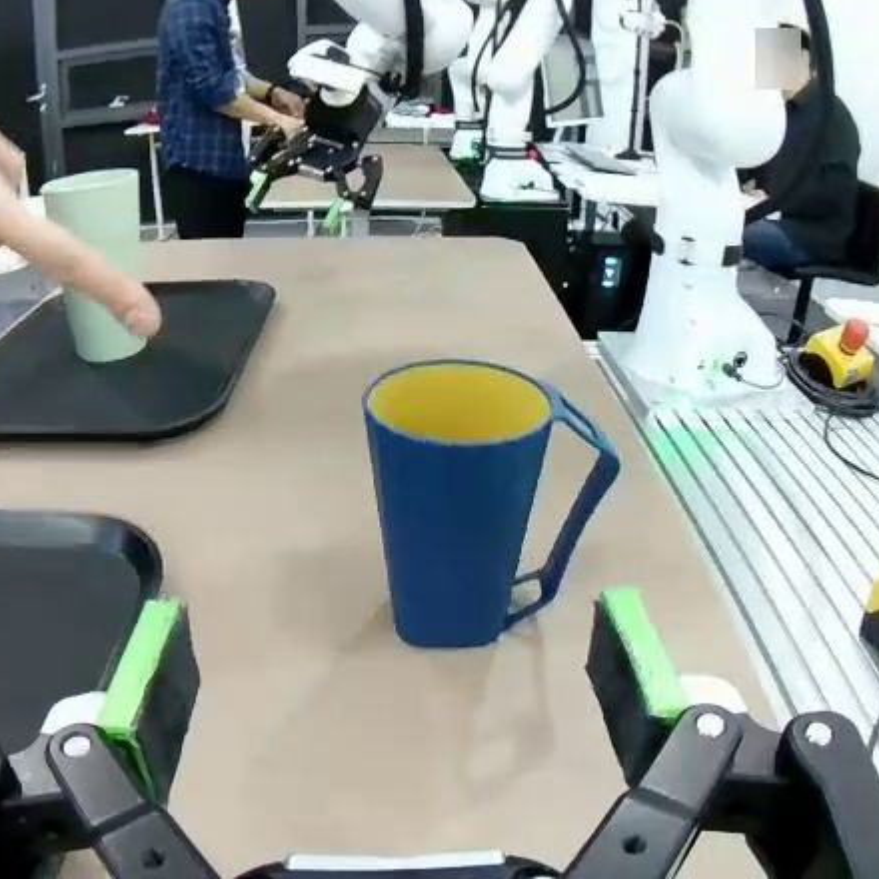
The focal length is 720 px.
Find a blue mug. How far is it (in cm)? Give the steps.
Position in the image: (444, 400)
Endpoints: (380, 514), (614, 481)
Size in pixels = √((614 − 380)² + (514 − 481)²) = 236 px
Physical size ≈ 10.1 cm
Depth = focal length × physical size ÷ size in pixels = 720 × 10.1 ÷ 236 = 30.8 cm
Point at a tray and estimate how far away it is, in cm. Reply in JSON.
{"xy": [30, 390], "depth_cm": 54.8}
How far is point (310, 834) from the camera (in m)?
0.23
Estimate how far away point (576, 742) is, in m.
0.27
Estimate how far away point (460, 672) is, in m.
0.31
